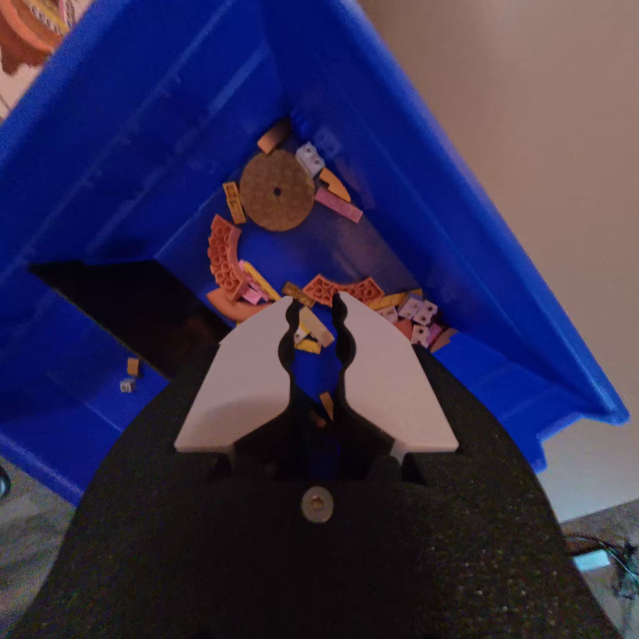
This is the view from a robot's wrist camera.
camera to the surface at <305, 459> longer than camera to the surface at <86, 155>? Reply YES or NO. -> YES
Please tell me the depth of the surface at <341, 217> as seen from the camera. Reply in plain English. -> Close to 178 mm.
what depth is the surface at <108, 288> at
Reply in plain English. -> It's roughly 139 mm from the lens.
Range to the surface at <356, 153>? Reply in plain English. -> It's 123 mm away.
